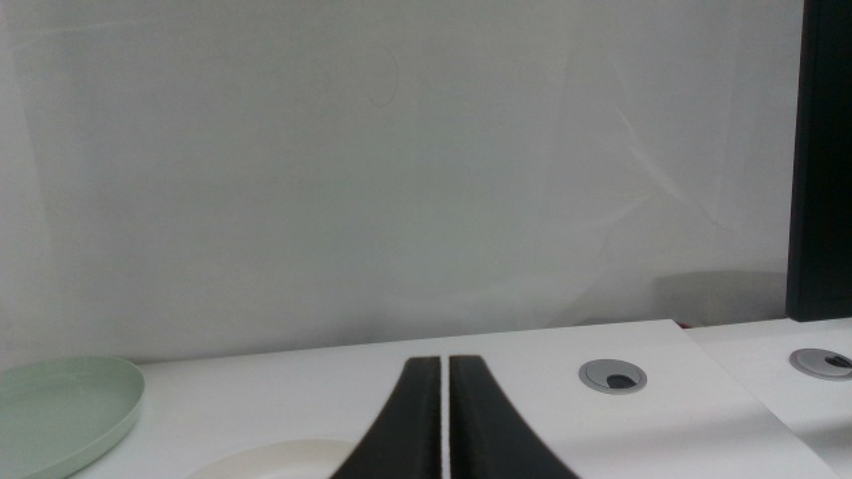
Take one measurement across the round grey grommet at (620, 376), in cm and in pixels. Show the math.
Actual span ≈ 5.7 cm
Endpoints: (579, 376), (644, 376)
Apparent span = 644 - 579 = 65 px
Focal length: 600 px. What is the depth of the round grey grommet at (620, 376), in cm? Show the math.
Distance from the camera = focal length · actual span / apparent span = 600 · 5.7 / 65 = 52.6 cm
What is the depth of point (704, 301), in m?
0.689
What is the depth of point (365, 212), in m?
0.597
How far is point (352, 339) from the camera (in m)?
0.636
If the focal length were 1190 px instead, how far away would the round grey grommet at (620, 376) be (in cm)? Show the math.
Distance from the camera = focal length · actual span / apparent span = 1190 · 5.7 / 65 = 104.4 cm
